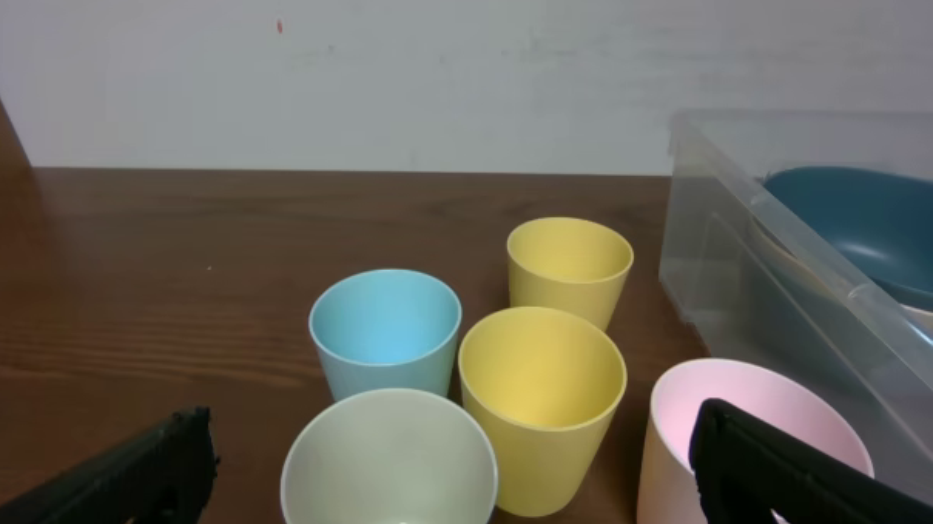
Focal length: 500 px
### What about the pink cup, within 91 millimeters of the jaw tips?
No

### Quick check: fingertips to the dark blue bowl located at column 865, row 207, along the approach axis, how far, in mm? Leave out the unit.
279

### Forward distance along the approach axis, fingertips to the container located at column 790, row 313, in mm? Leave out the unit.
133

### I'm aiming for the container located at column 790, row 313: left or right from here?
right

